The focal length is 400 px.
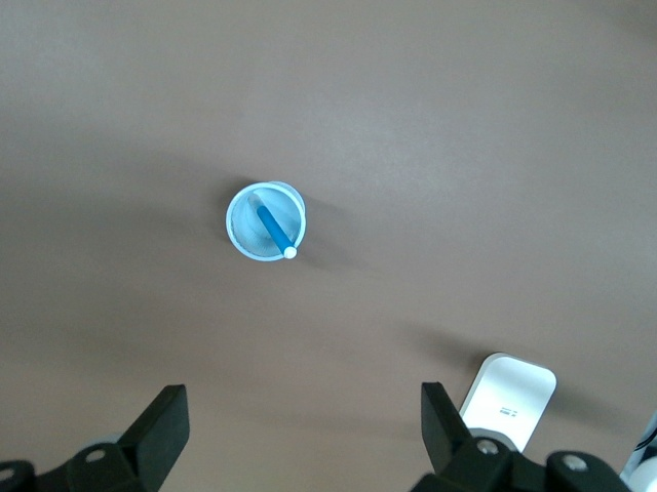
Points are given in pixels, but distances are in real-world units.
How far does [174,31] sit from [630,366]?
81.6 cm

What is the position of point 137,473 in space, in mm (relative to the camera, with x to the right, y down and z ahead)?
(-55, 65, 112)

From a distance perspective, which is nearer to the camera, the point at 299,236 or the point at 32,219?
the point at 299,236

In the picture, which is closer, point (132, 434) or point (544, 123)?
point (132, 434)

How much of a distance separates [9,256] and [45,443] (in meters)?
0.293

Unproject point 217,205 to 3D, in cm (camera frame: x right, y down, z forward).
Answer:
(-15.3, -5.7, 53.4)

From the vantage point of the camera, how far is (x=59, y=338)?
564 millimetres

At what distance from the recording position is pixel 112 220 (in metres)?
0.532

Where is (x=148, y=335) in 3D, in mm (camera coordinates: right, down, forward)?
(-263, 127, 570)

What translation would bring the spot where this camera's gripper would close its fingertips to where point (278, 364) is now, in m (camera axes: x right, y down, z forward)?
(-0.067, 0.114, 0.426)

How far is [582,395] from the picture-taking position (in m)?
0.625

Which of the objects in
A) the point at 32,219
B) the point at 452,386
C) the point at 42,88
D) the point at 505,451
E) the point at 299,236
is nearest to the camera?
the point at 505,451

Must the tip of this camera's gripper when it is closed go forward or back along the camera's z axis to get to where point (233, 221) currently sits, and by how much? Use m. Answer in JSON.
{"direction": "forward", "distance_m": 0.298}

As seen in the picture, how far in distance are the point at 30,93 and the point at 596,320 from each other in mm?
845

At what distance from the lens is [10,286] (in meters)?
0.544

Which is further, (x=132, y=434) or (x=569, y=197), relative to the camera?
(x=569, y=197)

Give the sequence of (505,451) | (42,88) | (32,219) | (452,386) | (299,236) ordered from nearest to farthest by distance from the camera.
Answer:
(505,451) → (299,236) → (42,88) → (32,219) → (452,386)

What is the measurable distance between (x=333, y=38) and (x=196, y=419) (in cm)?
57.7

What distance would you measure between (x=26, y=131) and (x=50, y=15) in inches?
5.67

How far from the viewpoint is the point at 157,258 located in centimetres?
54.6

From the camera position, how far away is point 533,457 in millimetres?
644

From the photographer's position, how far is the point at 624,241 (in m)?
0.574

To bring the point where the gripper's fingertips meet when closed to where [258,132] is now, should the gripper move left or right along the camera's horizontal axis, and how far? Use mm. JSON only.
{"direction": "left", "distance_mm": 84}

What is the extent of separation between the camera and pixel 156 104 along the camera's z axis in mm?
503

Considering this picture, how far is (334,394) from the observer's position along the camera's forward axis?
60.5 centimetres

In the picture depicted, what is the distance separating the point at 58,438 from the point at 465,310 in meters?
0.645

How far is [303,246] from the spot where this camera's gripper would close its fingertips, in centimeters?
39.4
